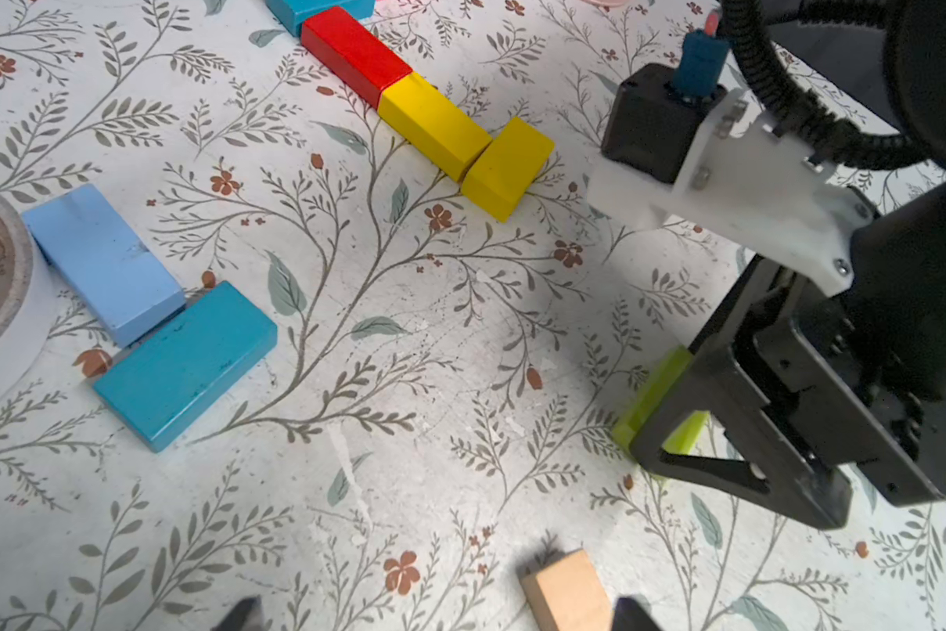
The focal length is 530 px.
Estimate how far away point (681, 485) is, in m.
0.25
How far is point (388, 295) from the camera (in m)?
0.25
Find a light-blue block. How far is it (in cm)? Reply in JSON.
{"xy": [95, 247], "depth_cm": 20.3}
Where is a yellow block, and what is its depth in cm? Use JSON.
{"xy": [418, 110], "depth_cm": 29.0}
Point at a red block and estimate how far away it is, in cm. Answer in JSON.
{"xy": [355, 55], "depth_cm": 29.5}
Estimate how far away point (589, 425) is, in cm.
24.8
